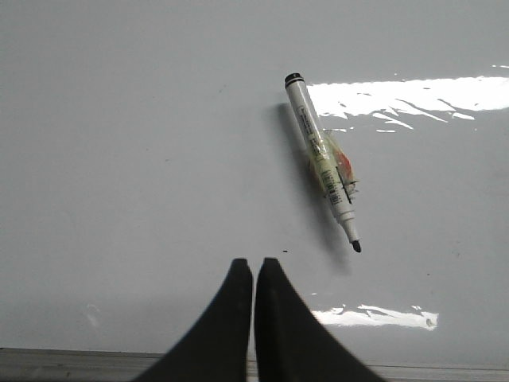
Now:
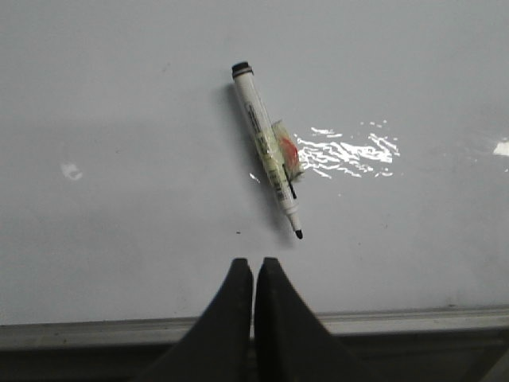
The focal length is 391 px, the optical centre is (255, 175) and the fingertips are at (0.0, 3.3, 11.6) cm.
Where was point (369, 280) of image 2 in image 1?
[446, 322]
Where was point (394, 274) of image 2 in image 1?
[475, 316]
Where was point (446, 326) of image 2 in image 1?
out of view
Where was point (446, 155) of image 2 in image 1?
out of view
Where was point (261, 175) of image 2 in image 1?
[312, 189]
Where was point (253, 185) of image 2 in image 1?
[302, 199]
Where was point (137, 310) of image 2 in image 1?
[159, 342]
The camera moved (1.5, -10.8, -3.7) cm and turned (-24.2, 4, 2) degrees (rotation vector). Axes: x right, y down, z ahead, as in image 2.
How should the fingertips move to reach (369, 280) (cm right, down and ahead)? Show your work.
In image 1: (446, 322)
Lens distortion: small
Corrected for the turn = (446, 322) rotated by (24.2, -4, -2) degrees = (405, 143)
Disparity in y = 143 - 280 = -137 px
Pixels from centre = 143 - 175 = -32 px
Depth = (focal length · move down - pixels from centre · move ahead) / disparity = (391 · (-10.8) - (-32) · (-3.7)) / (-137) = (-4222.8 - 118.4) / (-137) = -4341.2 / (-137) = 31.7 cm
Right of the camera = (x - centre x) · depth / focal length = (369 - 255) · 31.7 / 391 = 9.2 cm
Down from the camera = (y - centre y) · depth / focal length = (280 - 175) · 31.7 / 391 = 8.5 cm
From the fingertips = (right, down, depth) - fingertips = (9.2, 8.5, 31.7) - (0.0, 3.3, 11.6) = (9.2, 5.2, 20.1) cm
Between the fingers? no
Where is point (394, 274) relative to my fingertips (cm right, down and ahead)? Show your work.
In image 1: (475, 316)
Lens distortion: small
Corrected for the turn = (475, 316) rotated by (24.2, -4, -2) degrees = (432, 137)
Disparity in y = 137 - 274 = -137 px
Pixels from centre = 137 - 175 = -38 px
Depth = (focal length · move down - pixels from centre · move ahead) / disparity = (391 · (-10.8) - (-38) · (-3.7)) / (-137) = (-4222.8 - 140.6) / (-137) = -4363.4 / (-137) = 31.8 cm
Right of the camera = (x - centre x) · depth / focal length = (394 - 255) · 31.8 / 391 = 11.3 cm
Down from the camera = (y - centre y) · depth / focal length = (274 - 175) · 31.8 / 391 = 8.1 cm
From the fingertips = (right, down, depth) - fingertips = (11.3, 8.1, 31.8) - (0.0, 3.3, 11.6) = (11.3, 4.8, 20.2) cm
Between the fingers? no
